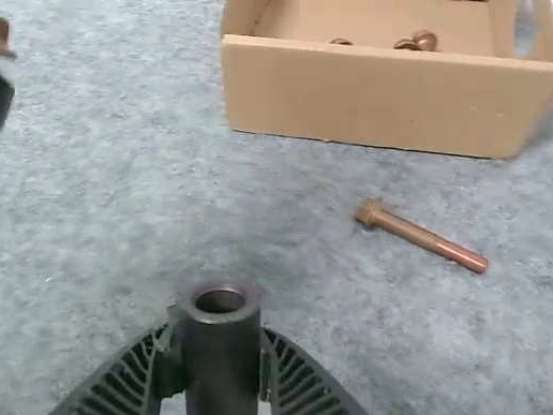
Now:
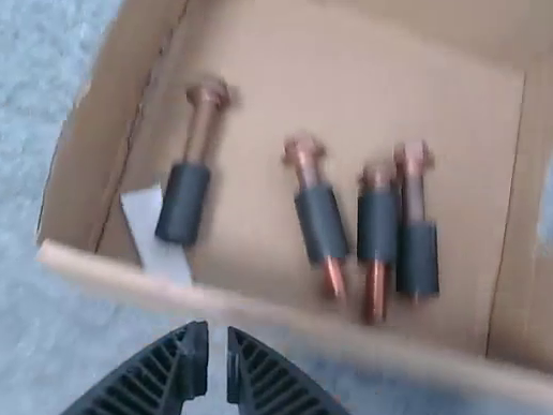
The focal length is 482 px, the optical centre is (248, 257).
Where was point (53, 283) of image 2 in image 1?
[213, 129]
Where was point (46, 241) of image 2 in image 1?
[225, 34]
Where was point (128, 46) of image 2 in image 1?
out of view
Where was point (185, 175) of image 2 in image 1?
hidden
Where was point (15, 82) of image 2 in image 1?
[179, 48]
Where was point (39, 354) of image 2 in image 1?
[210, 161]
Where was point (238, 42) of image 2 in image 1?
[304, 16]
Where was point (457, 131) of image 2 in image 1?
[454, 38]
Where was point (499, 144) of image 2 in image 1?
[485, 40]
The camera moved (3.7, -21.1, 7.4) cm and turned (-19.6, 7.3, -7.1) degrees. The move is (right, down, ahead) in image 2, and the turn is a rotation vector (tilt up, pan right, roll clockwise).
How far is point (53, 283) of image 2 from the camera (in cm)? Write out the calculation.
In image 1: (213, 129)
Lens distortion: small
With the camera's turn undone = (213, 129) rotated by (19.6, -7.3, 7.1) degrees = (169, -87)
Shift in y = -87 - 283 = -370 px
Pixels from centre = -87 - 257 = -344 px
Depth = (focal length * move down - pixels from centre * move ahead) / shift = (482 * (-21.1) - (-344) * 7.4) / (-370) = (-10170.2 - (-2545.6)) / (-370) = -7624.6 / (-370) = 20.6 cm
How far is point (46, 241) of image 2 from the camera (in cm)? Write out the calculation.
In image 1: (225, 34)
Lens distortion: small
With the camera's turn undone = (225, 34) rotated by (19.6, -7.3, 7.1) degrees = (196, -226)
Shift in y = -226 - 241 = -467 px
Pixels from centre = -226 - 257 = -483 px
Depth = (focal length * move down - pixels from centre * move ahead) / shift = (482 * (-21.1) - (-483) * 7.4) / (-467) = (-10170.2 - (-3574.2)) / (-467) = -6596 / (-467) = 14.1 cm
